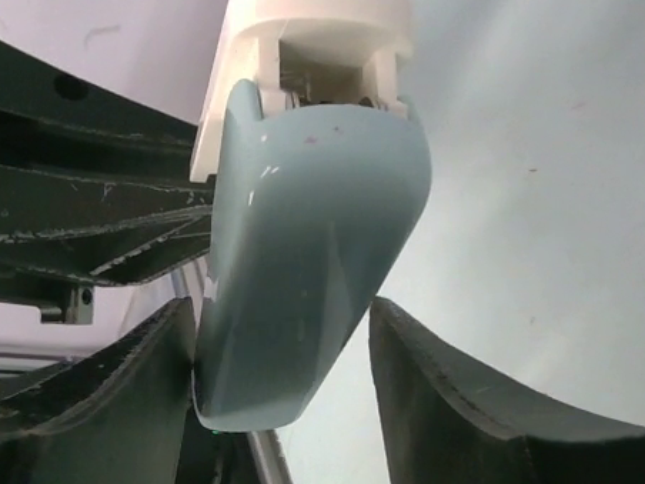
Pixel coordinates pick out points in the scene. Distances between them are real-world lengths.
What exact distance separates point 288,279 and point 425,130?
196 mm

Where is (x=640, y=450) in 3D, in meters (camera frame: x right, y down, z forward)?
(0.024, 0.016, 0.043)

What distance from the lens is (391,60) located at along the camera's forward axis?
97mm

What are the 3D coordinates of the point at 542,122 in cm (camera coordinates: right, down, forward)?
(8.5, -4.6, 22.1)

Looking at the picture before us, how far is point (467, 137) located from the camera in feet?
0.833

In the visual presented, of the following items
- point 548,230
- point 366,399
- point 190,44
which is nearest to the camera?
point 548,230

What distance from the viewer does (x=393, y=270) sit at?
0.279 metres

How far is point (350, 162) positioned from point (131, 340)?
57 millimetres

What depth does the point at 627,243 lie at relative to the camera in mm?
184

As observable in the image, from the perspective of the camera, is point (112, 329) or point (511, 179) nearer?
point (511, 179)

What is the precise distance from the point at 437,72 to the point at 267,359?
0.204m

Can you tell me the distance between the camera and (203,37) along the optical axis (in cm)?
51.2

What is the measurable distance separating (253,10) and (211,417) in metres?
0.099

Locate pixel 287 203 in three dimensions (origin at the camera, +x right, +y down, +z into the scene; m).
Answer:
(-0.006, -0.006, 0.087)

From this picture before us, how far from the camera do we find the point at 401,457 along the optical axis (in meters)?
0.113

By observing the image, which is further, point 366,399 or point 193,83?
point 193,83

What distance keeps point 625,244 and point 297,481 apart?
21.6 cm

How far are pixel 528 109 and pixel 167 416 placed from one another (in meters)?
0.184

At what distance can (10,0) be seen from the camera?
1.457 ft

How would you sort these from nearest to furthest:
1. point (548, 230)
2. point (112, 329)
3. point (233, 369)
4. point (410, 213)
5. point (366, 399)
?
1. point (410, 213)
2. point (233, 369)
3. point (548, 230)
4. point (366, 399)
5. point (112, 329)

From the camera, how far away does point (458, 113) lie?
0.261 m

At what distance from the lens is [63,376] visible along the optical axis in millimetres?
89

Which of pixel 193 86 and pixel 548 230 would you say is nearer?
pixel 548 230
